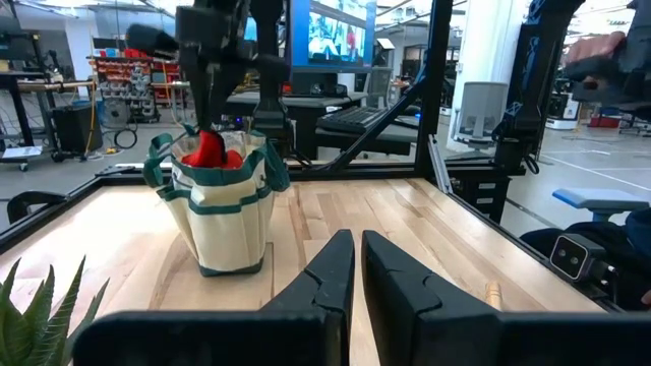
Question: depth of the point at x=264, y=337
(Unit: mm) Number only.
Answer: 36

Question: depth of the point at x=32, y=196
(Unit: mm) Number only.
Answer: 490

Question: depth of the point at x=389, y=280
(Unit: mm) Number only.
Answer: 75

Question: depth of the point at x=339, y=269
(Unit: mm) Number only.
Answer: 76

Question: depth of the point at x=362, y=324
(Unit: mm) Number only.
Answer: 287

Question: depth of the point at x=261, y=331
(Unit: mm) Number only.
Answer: 36

